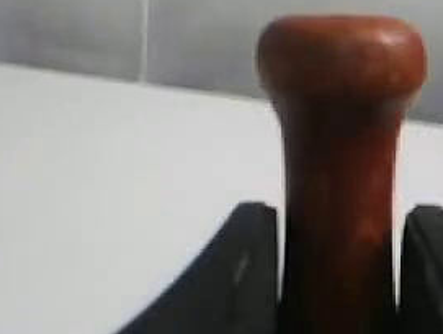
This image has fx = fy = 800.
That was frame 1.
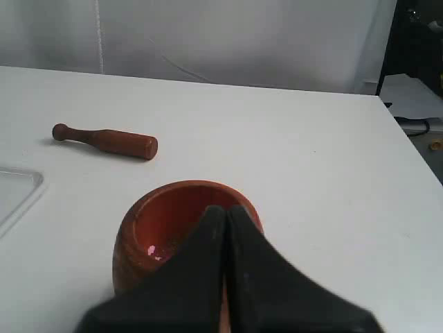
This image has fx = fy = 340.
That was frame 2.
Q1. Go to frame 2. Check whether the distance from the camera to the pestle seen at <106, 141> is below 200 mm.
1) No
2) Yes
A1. 1) No

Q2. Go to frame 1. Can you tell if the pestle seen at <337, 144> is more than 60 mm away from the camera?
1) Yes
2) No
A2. 1) Yes

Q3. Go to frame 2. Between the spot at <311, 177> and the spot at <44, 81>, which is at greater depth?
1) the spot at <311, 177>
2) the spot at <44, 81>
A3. 2) the spot at <44, 81>

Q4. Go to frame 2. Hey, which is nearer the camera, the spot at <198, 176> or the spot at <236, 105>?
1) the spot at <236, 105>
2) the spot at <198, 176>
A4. 2) the spot at <198, 176>

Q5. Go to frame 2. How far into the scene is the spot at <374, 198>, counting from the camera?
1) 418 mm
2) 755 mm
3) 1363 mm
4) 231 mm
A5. 1) 418 mm

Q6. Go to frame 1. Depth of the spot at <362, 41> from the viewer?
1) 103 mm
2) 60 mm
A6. 1) 103 mm

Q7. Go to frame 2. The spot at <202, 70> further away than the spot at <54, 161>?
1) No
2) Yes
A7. 2) Yes

